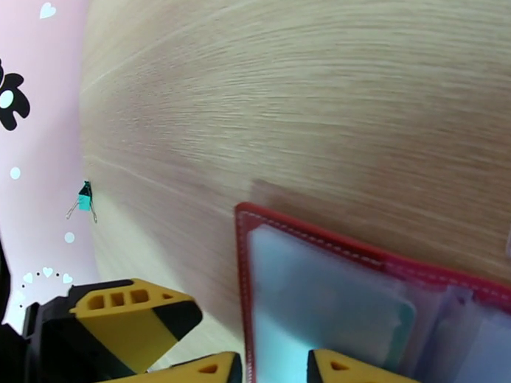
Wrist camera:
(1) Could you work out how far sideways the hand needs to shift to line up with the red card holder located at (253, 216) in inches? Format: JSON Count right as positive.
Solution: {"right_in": -0.3}
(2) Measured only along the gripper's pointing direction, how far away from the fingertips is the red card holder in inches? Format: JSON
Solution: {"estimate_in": 1.6}
